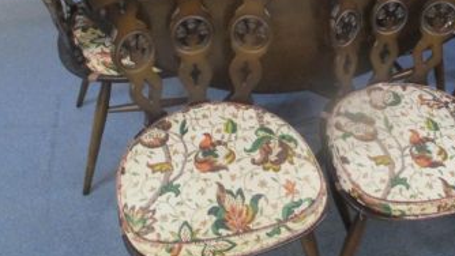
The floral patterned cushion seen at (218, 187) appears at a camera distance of 1.6 m.
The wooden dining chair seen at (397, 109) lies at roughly 1.8 m from the camera.
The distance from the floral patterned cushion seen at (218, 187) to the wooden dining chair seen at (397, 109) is 0.5 m.
